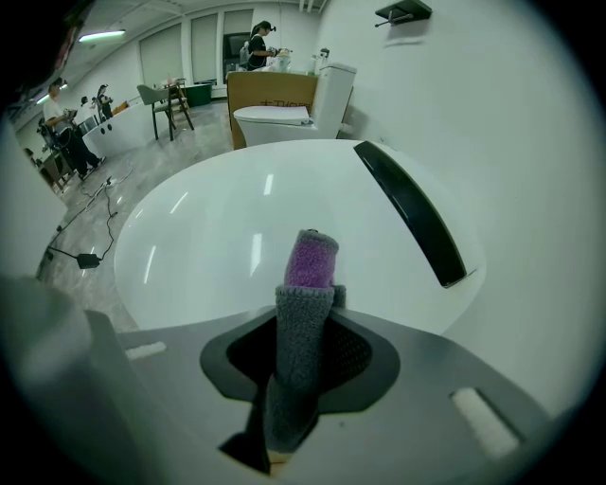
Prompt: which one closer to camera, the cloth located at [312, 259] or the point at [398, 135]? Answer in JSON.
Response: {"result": "cloth located at [312, 259]"}

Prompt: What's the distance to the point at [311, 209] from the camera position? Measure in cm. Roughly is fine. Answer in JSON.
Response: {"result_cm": 18}

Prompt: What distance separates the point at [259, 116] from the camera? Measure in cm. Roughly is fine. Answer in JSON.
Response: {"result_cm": 59}

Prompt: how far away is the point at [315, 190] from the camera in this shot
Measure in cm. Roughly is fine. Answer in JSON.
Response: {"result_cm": 20}

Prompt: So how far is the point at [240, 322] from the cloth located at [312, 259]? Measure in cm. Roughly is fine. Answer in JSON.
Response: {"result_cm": 6}

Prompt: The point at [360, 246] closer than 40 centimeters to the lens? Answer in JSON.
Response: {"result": true}

